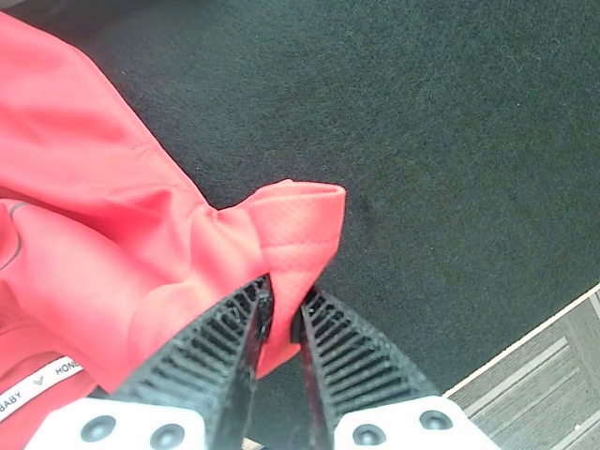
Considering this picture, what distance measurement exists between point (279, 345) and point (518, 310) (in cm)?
20.7

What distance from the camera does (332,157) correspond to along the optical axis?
24.9cm

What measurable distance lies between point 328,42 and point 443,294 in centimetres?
16.8

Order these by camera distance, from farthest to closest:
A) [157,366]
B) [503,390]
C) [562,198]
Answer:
[503,390] > [562,198] > [157,366]

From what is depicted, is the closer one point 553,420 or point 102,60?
point 102,60

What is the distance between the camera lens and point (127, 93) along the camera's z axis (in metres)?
0.224

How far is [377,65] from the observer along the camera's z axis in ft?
0.838

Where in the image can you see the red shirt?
(93, 216)

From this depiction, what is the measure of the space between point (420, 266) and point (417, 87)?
111mm

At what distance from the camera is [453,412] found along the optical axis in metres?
0.080

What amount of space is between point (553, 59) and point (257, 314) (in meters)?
0.279

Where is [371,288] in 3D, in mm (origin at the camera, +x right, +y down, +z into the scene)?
(37, 38, 255)

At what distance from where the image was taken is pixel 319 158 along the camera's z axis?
0.248 meters

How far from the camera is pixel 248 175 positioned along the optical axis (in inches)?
9.39

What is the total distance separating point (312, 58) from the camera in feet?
0.808

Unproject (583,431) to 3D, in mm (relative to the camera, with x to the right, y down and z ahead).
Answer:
(672, 508, 1035)

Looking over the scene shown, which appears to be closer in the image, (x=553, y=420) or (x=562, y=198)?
(x=562, y=198)

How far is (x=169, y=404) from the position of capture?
8.1cm
